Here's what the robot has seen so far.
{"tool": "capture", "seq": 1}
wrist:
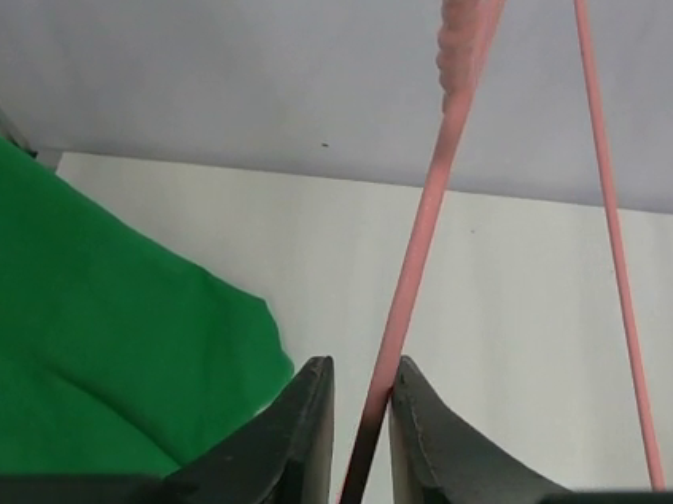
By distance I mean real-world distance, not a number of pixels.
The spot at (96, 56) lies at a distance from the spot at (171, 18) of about 93 millimetres.
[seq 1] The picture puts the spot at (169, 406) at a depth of 504 millimetres.
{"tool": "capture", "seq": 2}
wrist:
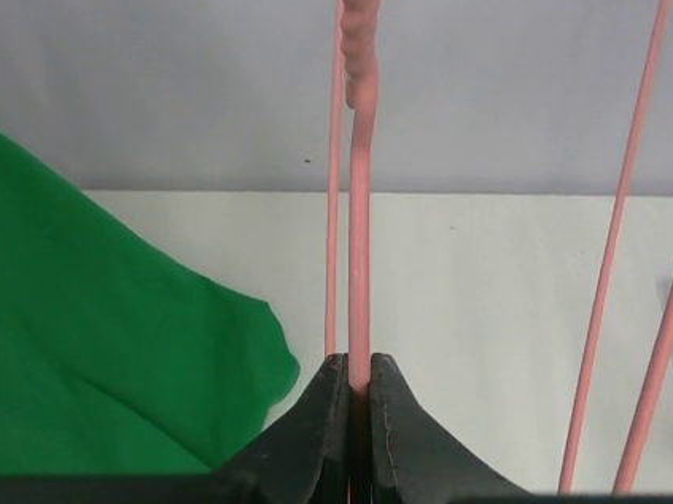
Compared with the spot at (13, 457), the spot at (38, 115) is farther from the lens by 291 millimetres.
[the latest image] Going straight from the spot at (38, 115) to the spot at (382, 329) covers 402 millimetres.
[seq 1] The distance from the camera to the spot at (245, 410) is 520 millimetres.
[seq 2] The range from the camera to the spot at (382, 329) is 616 millimetres.
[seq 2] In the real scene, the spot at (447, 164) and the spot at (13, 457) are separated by 492 millimetres, point to point.
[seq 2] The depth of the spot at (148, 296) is 512 millimetres.
